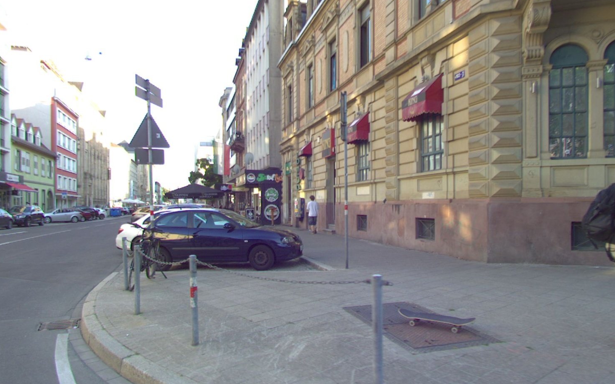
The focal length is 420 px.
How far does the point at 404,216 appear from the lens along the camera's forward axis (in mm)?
12001

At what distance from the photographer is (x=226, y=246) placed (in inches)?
366

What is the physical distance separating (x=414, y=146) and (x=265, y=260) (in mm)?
5338

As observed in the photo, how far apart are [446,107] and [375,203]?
15.0 ft

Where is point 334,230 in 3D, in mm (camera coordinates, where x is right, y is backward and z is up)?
(1129, -17627, -1585)

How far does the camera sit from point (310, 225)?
18.4 m

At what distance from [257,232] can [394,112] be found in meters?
5.88

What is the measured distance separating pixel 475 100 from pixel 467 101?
1.21ft

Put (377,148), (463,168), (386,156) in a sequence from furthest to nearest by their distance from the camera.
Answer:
(377,148) → (386,156) → (463,168)

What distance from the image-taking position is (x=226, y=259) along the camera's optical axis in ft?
30.7

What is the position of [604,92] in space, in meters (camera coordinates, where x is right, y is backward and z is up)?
(5.66, -8.34, 1.85)

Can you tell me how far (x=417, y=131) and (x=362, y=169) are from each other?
413 centimetres

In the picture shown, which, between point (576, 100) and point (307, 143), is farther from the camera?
point (307, 143)

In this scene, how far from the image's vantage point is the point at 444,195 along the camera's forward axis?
1031 cm

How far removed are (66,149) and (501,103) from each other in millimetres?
65753

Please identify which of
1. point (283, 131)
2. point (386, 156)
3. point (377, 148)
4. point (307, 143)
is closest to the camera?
point (386, 156)

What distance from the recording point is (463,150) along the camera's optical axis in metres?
9.82

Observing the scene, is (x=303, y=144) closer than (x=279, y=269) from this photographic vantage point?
No

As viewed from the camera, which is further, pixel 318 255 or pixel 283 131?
pixel 283 131

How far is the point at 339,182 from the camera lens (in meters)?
17.4

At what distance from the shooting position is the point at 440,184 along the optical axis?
1068 centimetres

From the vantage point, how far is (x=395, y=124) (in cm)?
1264

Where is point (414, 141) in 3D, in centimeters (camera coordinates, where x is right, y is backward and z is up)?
(293, -1170, 135)
